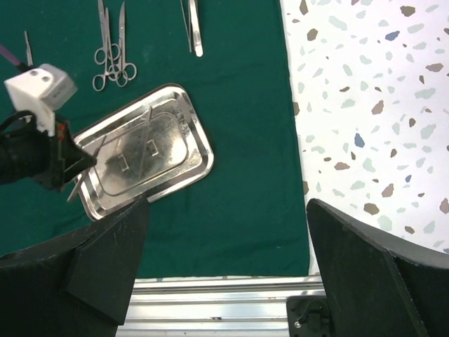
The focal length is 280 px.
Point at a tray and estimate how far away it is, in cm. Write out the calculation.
Pixel: (155, 156)
Edges: (117, 111), (158, 199)
Size in pixels = √((158 − 117)² + (199 − 111)²) = 97 px
Physical size ≈ 16.5 cm
Distance from the camera = focal length × physical size / size in pixels = 280 × 16.5 / 97 = 47.6 cm
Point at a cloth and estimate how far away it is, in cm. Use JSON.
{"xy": [236, 222], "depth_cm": 42.9}
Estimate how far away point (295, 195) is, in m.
0.41
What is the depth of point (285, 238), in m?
0.41
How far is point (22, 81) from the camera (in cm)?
29.4
